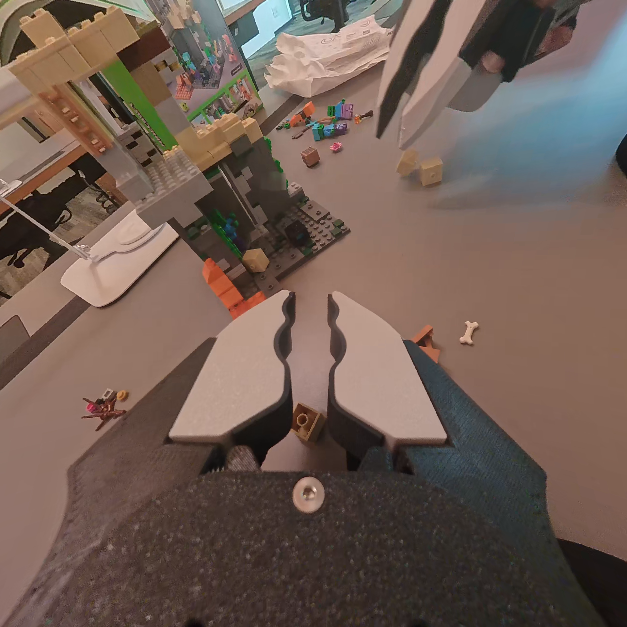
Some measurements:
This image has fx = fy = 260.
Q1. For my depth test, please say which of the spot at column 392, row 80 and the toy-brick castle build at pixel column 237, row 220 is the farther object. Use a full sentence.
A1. Of the pair the spot at column 392, row 80 and the toy-brick castle build at pixel column 237, row 220, the one farther out is the toy-brick castle build at pixel column 237, row 220.

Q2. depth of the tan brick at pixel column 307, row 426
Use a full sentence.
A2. In this image, the depth of the tan brick at pixel column 307, row 426 is roughly 14.5 centimeters.

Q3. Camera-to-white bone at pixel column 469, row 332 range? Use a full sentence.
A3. In camera coordinates, the white bone at pixel column 469, row 332 has a depth of 15.3 centimeters.

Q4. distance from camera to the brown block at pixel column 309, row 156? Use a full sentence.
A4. The estimated depth of the brown block at pixel column 309, row 156 from the camera is 31.4 centimeters.

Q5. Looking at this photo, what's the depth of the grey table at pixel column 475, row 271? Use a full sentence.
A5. The z-distance from the camera to the grey table at pixel column 475, row 271 is 17.7 centimeters.

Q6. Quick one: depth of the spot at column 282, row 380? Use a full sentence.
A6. From the lens, the spot at column 282, row 380 is about 7.7 centimeters away.

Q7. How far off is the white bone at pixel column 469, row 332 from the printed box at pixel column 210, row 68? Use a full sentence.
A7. In the real scene, the printed box at pixel column 210, row 68 and the white bone at pixel column 469, row 332 are separated by 55.5 centimeters, point to point.

